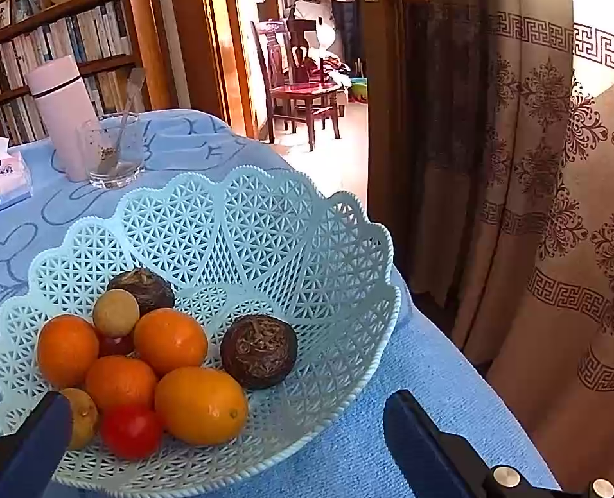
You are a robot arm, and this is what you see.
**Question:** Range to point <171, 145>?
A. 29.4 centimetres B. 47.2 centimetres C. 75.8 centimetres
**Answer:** B

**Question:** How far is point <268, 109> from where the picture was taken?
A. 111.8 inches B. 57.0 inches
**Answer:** A

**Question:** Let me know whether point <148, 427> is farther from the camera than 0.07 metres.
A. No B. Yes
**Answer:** B

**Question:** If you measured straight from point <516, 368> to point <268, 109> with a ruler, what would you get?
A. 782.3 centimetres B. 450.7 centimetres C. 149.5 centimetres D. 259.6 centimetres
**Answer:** D

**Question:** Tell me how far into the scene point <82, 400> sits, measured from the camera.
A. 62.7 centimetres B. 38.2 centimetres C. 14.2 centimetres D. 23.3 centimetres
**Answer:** C

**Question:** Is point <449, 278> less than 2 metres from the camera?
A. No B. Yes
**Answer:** B

